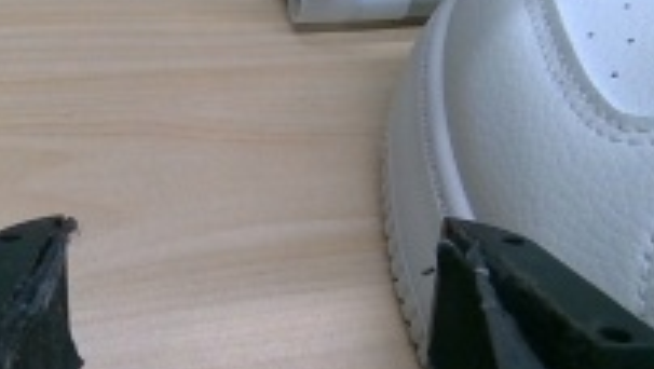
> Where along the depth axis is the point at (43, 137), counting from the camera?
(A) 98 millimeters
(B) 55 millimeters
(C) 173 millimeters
(C)
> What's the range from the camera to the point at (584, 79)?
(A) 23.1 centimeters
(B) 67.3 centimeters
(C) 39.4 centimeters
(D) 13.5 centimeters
(D)
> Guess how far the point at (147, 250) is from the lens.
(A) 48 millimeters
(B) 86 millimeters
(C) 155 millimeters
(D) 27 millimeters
(C)
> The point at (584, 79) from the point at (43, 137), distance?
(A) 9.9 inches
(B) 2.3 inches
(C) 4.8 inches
(C)
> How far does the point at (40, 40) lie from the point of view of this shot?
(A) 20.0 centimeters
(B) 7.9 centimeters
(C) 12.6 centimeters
(A)
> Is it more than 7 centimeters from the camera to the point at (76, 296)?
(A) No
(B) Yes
(B)
